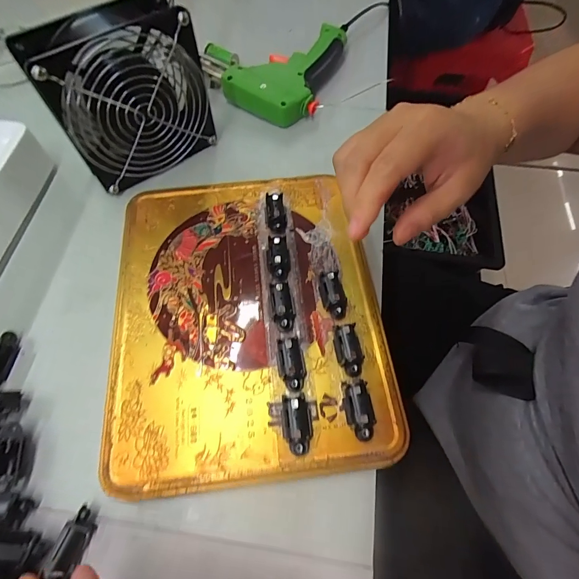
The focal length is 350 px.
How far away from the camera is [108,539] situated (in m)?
0.206

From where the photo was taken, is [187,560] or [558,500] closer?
[187,560]

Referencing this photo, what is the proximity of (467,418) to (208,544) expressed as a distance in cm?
26.9

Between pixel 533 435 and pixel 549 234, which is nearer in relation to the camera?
pixel 533 435

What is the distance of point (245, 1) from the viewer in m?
0.752

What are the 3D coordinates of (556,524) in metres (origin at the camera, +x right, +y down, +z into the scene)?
(0.212, 0.187, 0.275)

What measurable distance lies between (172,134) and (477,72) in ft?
3.204

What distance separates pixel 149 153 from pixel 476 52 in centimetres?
97.6

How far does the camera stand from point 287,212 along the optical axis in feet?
0.964

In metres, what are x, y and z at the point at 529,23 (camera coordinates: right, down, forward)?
(0.629, -0.698, 0.907)

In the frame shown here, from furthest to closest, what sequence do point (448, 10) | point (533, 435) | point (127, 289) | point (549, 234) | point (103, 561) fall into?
point (549, 234), point (448, 10), point (533, 435), point (127, 289), point (103, 561)

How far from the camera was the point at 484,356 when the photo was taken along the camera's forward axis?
32.0cm

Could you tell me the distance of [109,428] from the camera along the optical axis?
0.221 m

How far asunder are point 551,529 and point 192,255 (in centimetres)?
36.2

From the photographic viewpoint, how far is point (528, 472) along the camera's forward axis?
0.295 metres

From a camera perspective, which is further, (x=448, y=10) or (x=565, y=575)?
(x=448, y=10)

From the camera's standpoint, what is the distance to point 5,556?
0.180m

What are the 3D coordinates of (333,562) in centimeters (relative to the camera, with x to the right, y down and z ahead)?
(2.6, 16.0, 20.2)

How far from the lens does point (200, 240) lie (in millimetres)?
283

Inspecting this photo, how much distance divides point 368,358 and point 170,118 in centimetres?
25.9

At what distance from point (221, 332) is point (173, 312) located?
39 mm

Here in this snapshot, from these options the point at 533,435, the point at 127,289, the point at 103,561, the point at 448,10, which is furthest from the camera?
the point at 448,10

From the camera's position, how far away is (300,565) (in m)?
0.201
